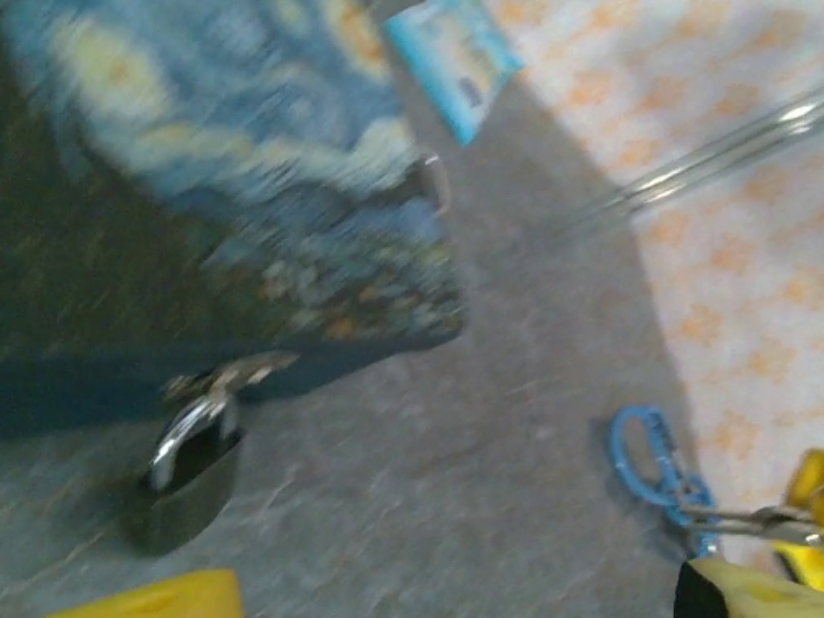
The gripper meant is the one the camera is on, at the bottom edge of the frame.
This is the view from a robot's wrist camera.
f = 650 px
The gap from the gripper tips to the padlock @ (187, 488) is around 3.9 in.
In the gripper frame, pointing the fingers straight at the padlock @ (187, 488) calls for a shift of 2.8 in to the left and 1.2 in down.
